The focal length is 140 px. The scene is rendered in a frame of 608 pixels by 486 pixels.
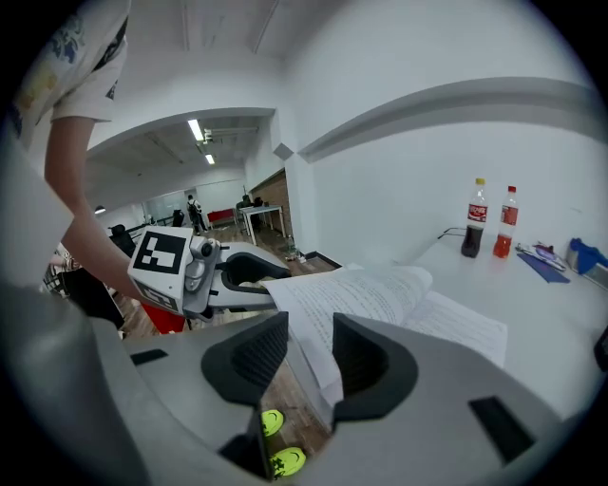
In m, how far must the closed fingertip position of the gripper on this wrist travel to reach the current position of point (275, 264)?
0.113

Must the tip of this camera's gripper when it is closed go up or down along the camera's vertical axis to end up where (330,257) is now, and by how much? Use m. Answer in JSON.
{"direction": "down", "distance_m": 0.131}

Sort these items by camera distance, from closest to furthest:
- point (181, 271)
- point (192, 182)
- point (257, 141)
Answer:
1. point (181, 271)
2. point (257, 141)
3. point (192, 182)

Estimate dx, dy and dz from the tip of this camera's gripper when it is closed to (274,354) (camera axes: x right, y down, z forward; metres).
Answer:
(-0.016, 0.026, -0.020)

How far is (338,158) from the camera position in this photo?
130.1cm

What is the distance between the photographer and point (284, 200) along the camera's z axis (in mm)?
2869

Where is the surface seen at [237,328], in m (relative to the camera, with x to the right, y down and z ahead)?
(-0.041, 0.052, 0.075)

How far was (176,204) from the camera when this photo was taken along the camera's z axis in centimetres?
479.1

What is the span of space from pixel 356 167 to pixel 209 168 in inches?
243.71

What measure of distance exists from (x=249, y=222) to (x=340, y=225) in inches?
81.01

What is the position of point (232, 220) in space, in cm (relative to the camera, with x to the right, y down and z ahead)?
(-317.9, -101.4, 577.9)

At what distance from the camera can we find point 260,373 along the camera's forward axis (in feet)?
0.228

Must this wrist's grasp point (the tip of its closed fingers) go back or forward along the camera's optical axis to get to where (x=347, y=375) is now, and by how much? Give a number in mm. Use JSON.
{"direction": "back", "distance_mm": 29}

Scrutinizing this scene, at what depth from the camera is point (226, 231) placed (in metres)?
4.811

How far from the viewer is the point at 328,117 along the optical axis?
1037 mm

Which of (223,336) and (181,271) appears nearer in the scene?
(223,336)

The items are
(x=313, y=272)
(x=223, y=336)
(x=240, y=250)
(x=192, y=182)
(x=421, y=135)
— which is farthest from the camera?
(x=192, y=182)

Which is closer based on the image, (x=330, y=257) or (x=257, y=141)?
(x=330, y=257)

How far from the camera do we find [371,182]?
1058 mm

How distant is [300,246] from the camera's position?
221.5cm

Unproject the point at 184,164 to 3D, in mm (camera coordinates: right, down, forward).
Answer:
(-4919, -3234, 4371)

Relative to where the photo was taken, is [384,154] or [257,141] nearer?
[384,154]

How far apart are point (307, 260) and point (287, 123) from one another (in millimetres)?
1917

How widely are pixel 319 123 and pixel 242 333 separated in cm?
164.5

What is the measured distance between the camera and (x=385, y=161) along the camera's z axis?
89.9 cm

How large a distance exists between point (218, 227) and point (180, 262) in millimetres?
6538

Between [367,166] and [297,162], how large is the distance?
99.7 centimetres
